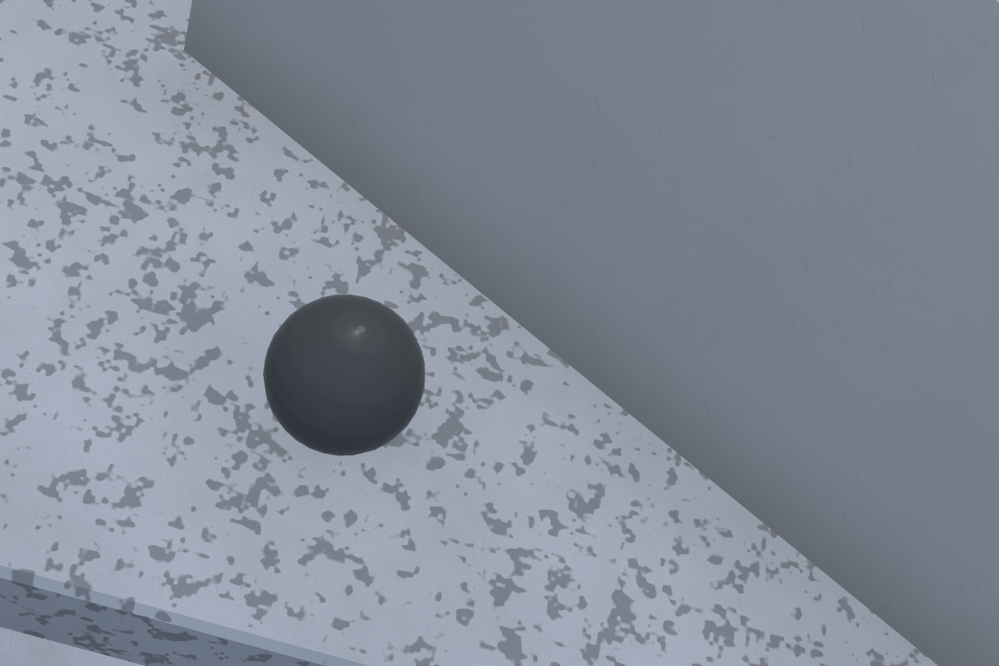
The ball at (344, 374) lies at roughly 38.5 centimeters from the camera.
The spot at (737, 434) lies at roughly 42.5 centimeters from the camera.
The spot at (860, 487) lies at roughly 40.7 centimeters from the camera.
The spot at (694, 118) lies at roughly 37.4 centimeters from the camera.
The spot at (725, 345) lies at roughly 40.9 centimeters from the camera.
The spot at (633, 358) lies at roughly 43.3 centimeters from the camera.
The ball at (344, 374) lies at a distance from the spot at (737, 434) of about 10.7 centimeters.
